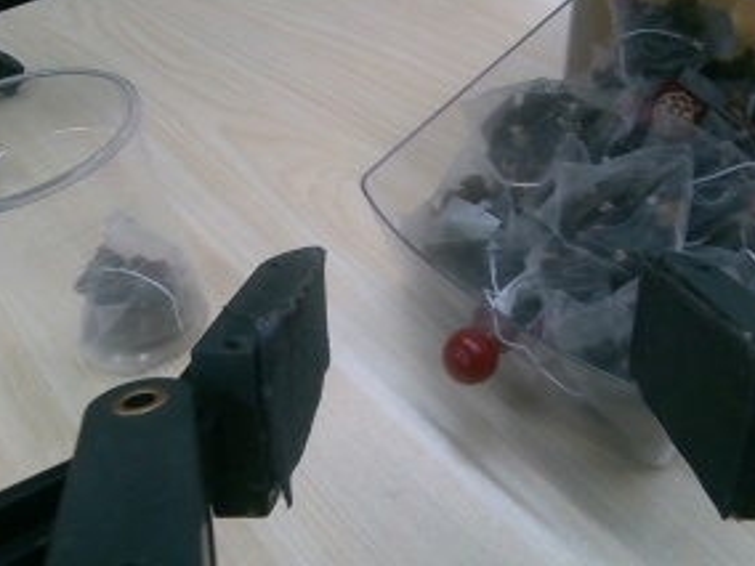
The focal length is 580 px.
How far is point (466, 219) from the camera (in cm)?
20.6
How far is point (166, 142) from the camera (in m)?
0.317
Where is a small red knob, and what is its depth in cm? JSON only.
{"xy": [471, 357], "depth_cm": 17.3}
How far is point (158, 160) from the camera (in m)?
0.306
